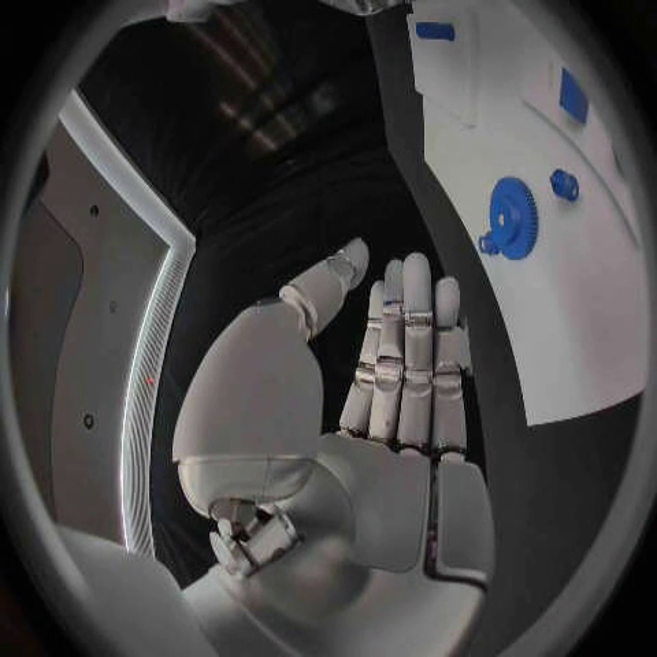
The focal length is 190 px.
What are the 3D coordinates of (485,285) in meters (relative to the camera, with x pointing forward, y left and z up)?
(0.194, -0.206, 0.045)

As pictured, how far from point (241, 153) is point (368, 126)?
33.18 inches

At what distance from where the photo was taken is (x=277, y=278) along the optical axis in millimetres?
861

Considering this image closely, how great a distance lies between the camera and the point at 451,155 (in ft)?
0.608

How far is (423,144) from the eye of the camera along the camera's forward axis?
0.261 meters

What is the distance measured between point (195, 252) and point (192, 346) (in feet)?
2.515

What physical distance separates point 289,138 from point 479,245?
1.254 m

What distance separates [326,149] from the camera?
0.969 m

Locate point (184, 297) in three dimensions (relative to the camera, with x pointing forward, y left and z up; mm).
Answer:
(1162, 1145, 187)

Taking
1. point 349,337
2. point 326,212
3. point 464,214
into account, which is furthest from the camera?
point 326,212

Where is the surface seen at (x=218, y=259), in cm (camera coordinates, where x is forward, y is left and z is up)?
(111.2, 78.5, 38.0)

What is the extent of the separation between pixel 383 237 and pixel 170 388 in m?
1.484

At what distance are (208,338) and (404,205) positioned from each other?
1.162 metres

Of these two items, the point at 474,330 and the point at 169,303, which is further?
the point at 169,303

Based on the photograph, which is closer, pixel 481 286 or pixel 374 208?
pixel 481 286

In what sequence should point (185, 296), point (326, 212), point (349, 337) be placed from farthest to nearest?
point (185, 296) → point (326, 212) → point (349, 337)

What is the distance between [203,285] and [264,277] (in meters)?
0.591

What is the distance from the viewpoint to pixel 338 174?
0.929 metres

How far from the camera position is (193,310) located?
1064 mm

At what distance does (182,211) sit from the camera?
1.149 meters

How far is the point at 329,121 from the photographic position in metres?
0.847

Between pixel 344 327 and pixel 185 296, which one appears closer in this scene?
pixel 344 327

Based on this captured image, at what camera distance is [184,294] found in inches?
46.24
